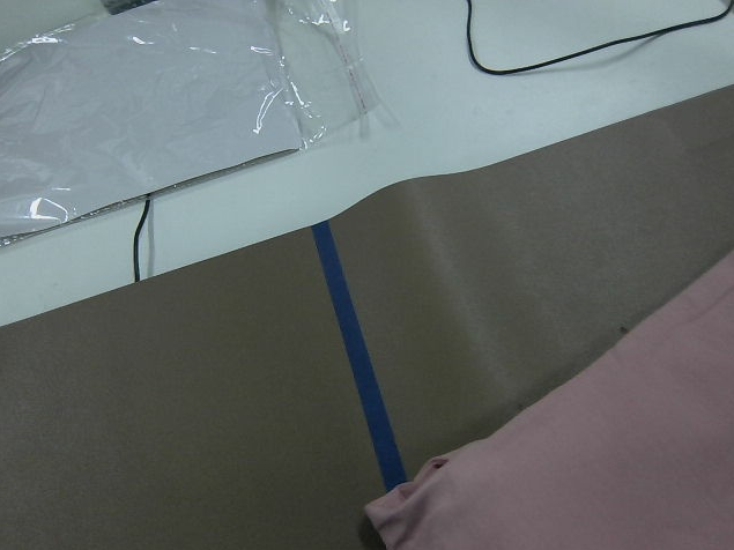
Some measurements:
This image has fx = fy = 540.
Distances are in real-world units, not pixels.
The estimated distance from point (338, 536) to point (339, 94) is 40 cm.
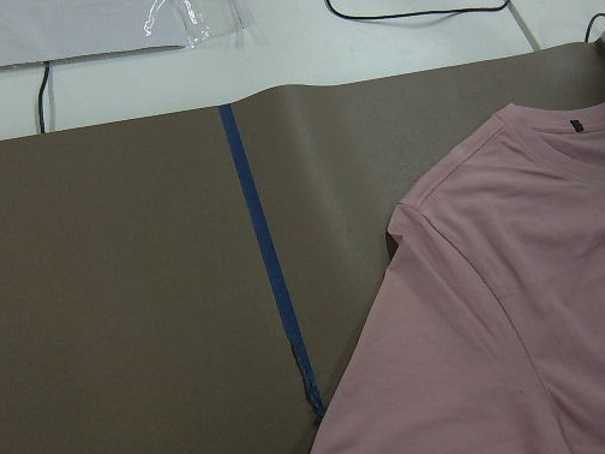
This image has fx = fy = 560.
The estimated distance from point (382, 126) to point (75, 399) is 30 cm.
